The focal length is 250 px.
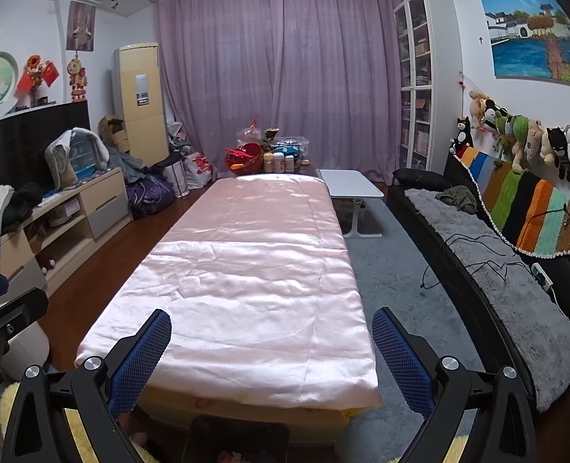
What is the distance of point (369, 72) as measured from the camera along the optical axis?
2.051 m

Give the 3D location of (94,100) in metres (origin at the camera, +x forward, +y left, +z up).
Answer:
(1.647, 1.830, 1.330)

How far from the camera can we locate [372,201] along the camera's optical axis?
1979 mm

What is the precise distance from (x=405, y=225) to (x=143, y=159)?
227.3 centimetres

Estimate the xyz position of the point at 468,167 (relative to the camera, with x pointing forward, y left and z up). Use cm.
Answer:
(138.8, -131.6, 46.8)

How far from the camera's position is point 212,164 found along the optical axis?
2647mm

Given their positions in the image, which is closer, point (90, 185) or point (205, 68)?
point (90, 185)

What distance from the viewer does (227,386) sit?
30.2cm

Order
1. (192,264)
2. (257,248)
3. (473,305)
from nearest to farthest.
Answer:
1. (192,264)
2. (257,248)
3. (473,305)

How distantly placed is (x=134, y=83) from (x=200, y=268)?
2.257m

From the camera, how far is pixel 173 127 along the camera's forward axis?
2337mm

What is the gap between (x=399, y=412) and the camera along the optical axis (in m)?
0.527

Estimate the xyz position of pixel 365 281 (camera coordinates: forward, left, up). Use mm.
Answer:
(1099, -375, -226)

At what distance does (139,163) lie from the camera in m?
1.885

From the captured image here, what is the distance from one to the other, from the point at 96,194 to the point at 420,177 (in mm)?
2356

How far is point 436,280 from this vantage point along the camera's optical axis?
1.049 meters

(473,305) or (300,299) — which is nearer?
(300,299)

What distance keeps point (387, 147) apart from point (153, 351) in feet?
8.898

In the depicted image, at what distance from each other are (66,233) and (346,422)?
1976 millimetres

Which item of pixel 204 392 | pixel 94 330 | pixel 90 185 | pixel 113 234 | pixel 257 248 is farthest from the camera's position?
pixel 113 234

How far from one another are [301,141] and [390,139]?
1.357 metres

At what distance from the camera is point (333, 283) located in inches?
19.90

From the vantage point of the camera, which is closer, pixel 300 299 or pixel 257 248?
pixel 300 299
